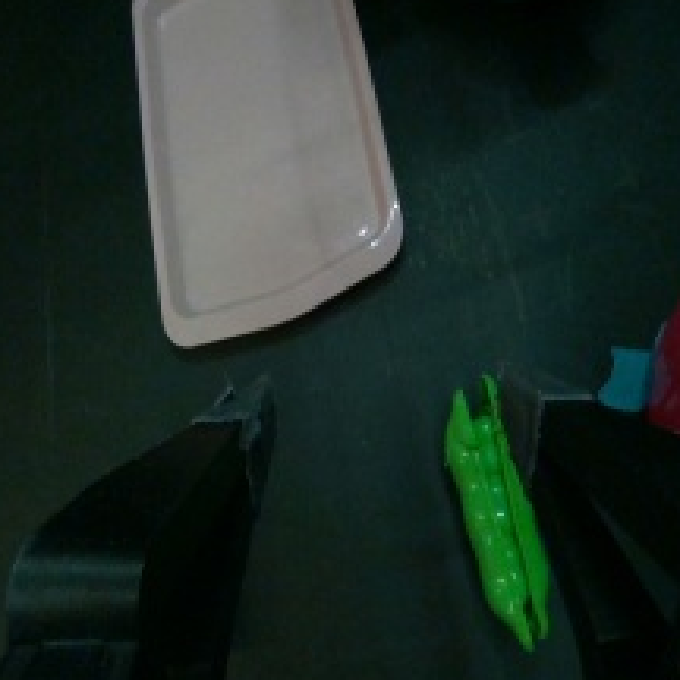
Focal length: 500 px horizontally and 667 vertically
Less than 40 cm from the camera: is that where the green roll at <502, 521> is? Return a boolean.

True

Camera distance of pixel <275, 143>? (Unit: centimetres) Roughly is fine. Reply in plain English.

Pixel <275, 143> lies at roughly 31 cm from the camera.

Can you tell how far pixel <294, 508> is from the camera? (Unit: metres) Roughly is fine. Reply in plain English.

Pixel <294, 508> sits 0.25 m from the camera.

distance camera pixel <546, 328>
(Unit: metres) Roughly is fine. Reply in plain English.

Looking through the camera, pixel <546, 328> is about 0.24 m away.

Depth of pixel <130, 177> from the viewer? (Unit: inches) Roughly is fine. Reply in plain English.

Relative to the camera, pixel <130, 177> sits at a depth of 13 in.

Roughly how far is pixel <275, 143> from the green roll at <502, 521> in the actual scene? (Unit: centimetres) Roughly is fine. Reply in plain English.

Between pixel <275, 143> and the green roll at <502, 521>, the distance is 21 cm.

